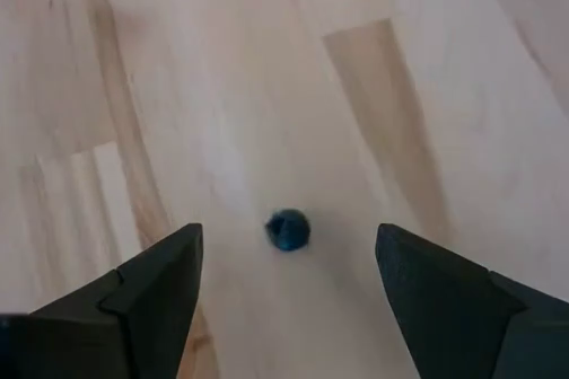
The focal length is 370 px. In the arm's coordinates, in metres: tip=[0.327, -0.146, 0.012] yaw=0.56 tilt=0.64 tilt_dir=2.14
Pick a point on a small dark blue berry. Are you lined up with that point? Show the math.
Small dark blue berry: pixel (288, 225)
Going straight down, the gripper lands at: (293, 252)
Gap right in the image ~ -0.002 m
Gap up in the image ~ 0.010 m
Image right, in the arm's axes = (cos(yaw), sin(yaw)) = (cos(0.56), sin(0.56)) = (0.847, 0.531)
Image up, in the arm's axes = (-sin(yaw), cos(yaw)) = (-0.531, 0.847)
Move = gap right * image right + gap up * image up = -0.002 * (0.847, 0.531) + 0.010 * (-0.531, 0.847) = (-0.007, 0.007) m
New position = tip + move = (0.327, -0.146) + (-0.007, 0.007) = (0.320, -0.139) m
Distance to move = sqrt((-0.007)**2 + 0.007**2) = 0.010 m
Lined up (within 0.02 m)? 0.010 < 0.02, so yes
